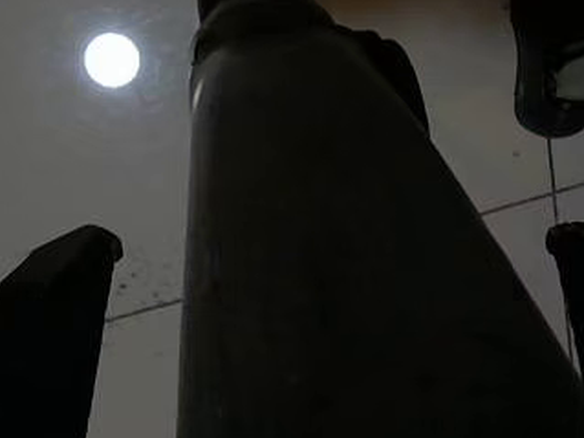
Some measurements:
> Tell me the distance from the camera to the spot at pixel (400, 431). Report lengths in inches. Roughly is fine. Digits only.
4
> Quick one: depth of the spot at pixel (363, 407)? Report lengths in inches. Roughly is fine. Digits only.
4
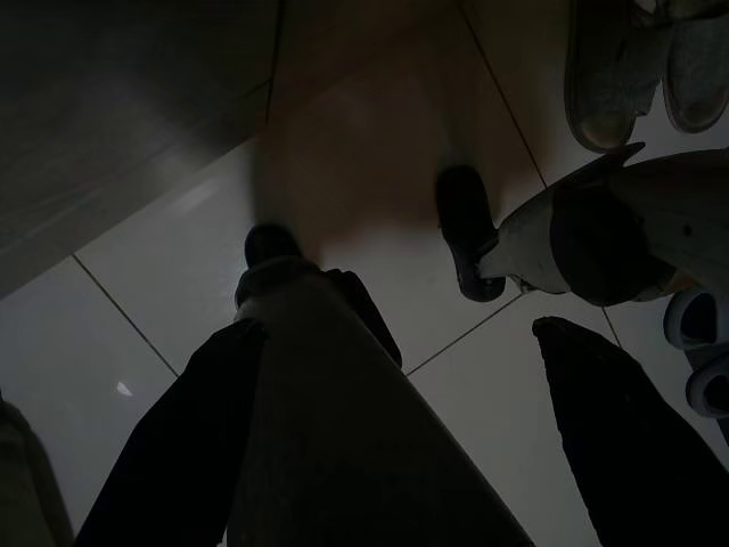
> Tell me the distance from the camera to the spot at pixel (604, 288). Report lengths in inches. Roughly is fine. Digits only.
11
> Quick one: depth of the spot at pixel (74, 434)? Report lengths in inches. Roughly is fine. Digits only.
23
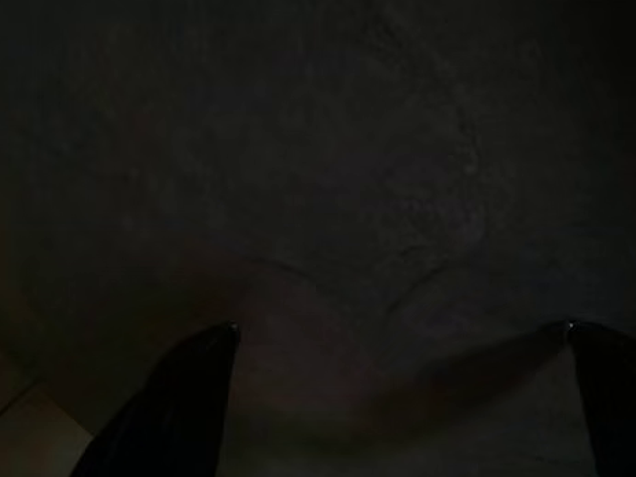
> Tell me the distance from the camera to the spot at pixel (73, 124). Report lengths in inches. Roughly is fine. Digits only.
6
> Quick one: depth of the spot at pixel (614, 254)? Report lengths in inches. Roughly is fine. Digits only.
4
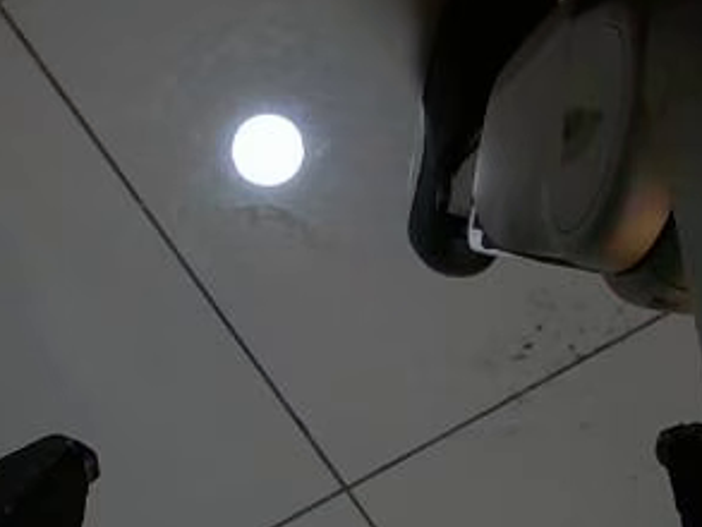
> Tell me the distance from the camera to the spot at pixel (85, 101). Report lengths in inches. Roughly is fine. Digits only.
23
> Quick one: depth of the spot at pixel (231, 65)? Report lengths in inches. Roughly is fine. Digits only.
23
